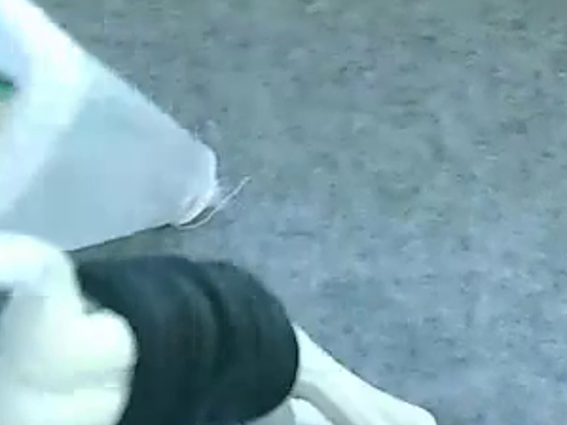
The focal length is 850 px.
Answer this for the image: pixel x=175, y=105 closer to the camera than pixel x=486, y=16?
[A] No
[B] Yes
[B] Yes

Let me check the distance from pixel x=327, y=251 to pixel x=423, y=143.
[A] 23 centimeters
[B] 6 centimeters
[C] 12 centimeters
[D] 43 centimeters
[B] 6 centimeters

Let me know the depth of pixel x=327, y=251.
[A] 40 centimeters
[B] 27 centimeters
[B] 27 centimeters

